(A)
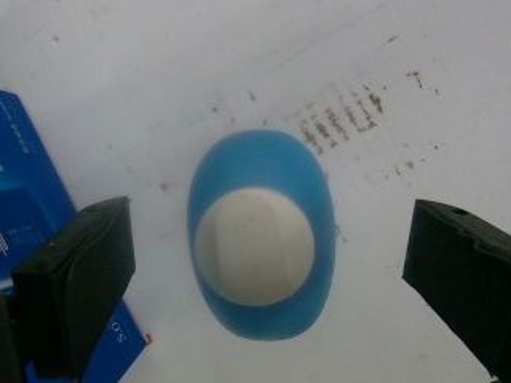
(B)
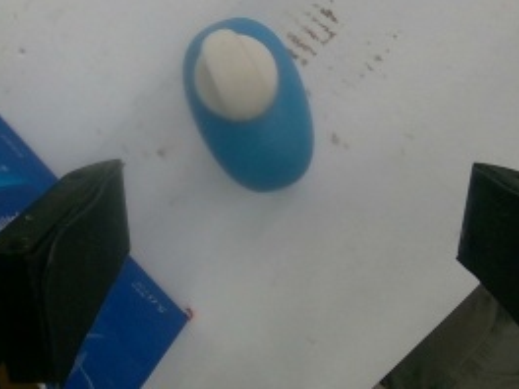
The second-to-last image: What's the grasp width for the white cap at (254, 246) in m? 0.031 meters
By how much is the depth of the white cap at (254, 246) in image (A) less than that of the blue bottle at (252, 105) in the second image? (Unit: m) 0.080 meters
